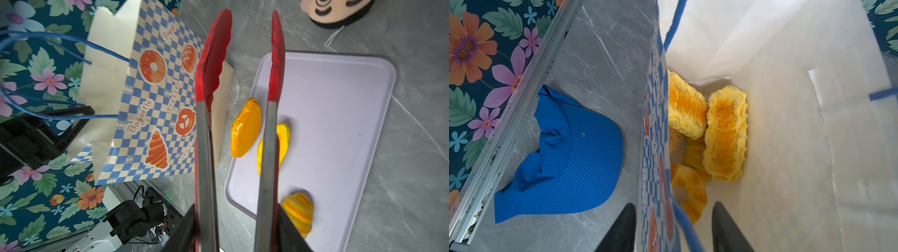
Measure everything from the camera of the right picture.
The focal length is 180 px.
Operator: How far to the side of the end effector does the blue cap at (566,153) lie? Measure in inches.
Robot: left by 6.9
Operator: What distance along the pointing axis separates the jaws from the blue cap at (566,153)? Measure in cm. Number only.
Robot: 17.4
